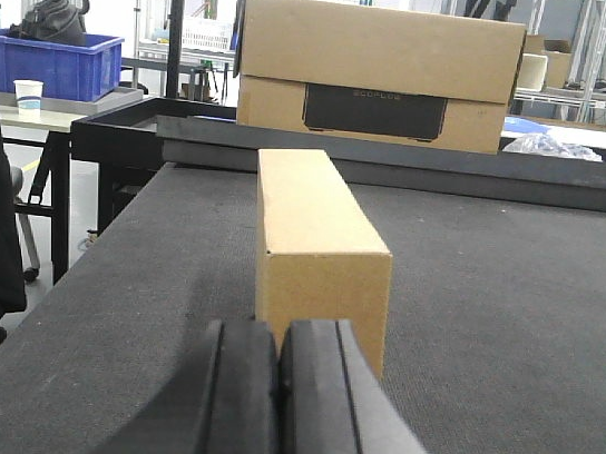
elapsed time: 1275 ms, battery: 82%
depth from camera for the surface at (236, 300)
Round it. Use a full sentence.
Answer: In camera coordinates, the surface at (236, 300) has a depth of 51 centimeters.
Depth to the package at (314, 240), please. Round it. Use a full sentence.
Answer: The scene depth at the package at (314, 240) is 24 centimeters.
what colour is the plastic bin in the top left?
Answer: blue
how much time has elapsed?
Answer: 1275 ms
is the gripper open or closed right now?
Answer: it looks closed, with the fingers together at the bottom of the view.
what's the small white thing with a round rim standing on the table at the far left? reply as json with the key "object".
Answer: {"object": "cup"}
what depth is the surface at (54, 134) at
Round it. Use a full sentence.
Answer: The range from the camera to the surface at (54, 134) is 138 centimeters.
